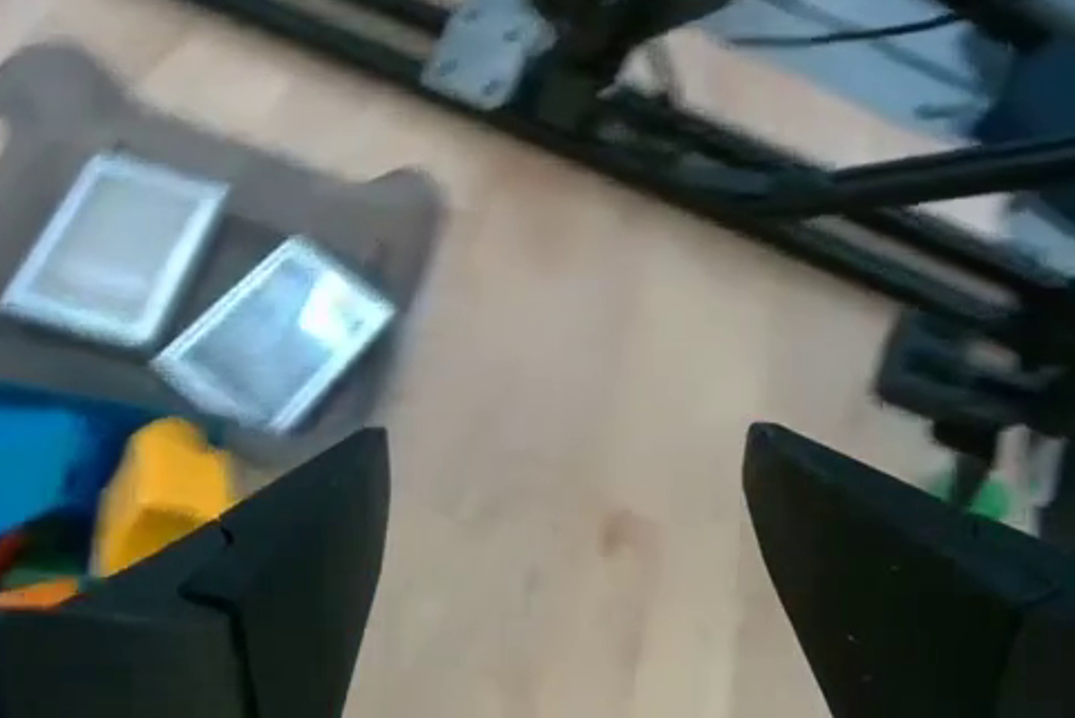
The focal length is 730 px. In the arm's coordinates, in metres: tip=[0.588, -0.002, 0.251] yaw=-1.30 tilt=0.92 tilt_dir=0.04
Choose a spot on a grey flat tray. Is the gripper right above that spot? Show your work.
Grey flat tray: at (45, 117)
Spot straight below the gripper: (362, 648)
Offset right in the picture: about -0.172 m
Offset up in the picture: about 0.211 m
Picture right, in the arm's axes = (cos(yaw), sin(yaw)) = (cos(-1.30), sin(-1.30)) = (0.267, -0.964)
Picture up, in the arm's axes = (-sin(yaw), cos(yaw)) = (0.964, 0.267)
Move = offset right * picture right + offset up * picture up = -0.172 * (0.267, -0.964) + 0.211 * (0.964, 0.267) = (0.157, 0.222) m
New position = tip + move = (0.588, -0.002) + (0.157, 0.222) = (0.745, 0.220) m
Length of the move = sqrt(0.157^2 + 0.222^2) = 0.272 m
Lined up (within 0.02 m)? 0.272 >= 0.02, so no
